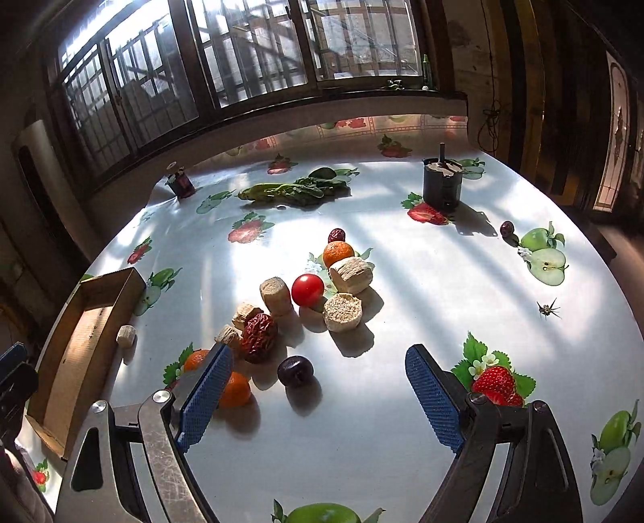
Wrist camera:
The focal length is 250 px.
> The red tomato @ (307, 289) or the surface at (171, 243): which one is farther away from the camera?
The surface at (171, 243)
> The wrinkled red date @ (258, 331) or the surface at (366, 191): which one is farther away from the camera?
The surface at (366, 191)
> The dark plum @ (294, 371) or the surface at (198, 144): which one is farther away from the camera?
The surface at (198, 144)
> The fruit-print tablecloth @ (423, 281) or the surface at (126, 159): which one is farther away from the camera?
The surface at (126, 159)
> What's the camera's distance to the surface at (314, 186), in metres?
About 0.379m
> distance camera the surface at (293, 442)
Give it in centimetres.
About 15.0cm
